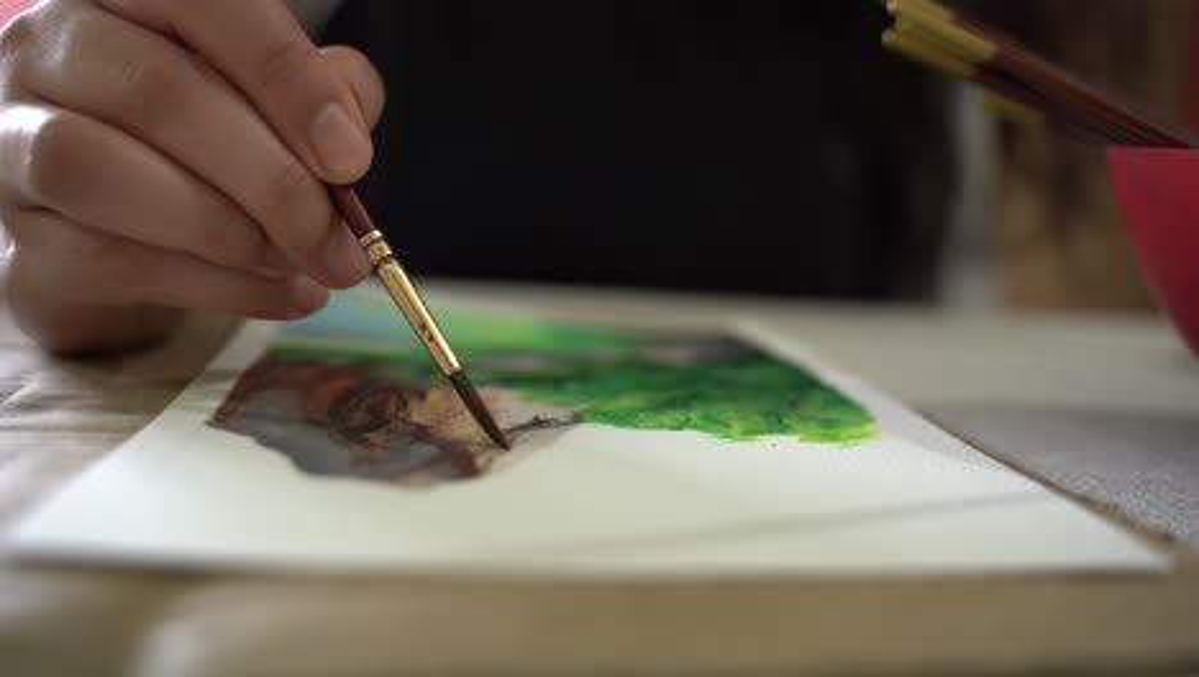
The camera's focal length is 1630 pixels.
Compare the depth of pixel (669, 560) and the gold ferrule at (408, 301); which is closer to the camera?
pixel (669, 560)

Quick one: the paintbrush at (413, 306) nearer the lens than the white paper? True or false?
false

Pixel (298, 116) is how far from the camera?
0.323m

Checking: how far is pixel (239, 44) from my camera right now?
0.322m

